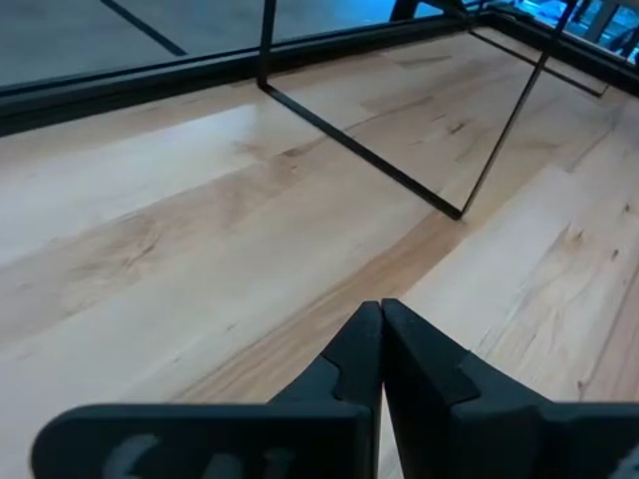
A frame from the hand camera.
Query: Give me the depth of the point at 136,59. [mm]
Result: 2103 millimetres.
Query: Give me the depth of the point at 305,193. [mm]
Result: 278 millimetres.
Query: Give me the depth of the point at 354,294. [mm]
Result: 226 millimetres.
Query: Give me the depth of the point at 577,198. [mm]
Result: 343 millimetres.
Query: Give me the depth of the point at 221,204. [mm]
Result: 255 millimetres.
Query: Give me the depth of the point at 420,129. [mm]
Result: 372 millimetres.
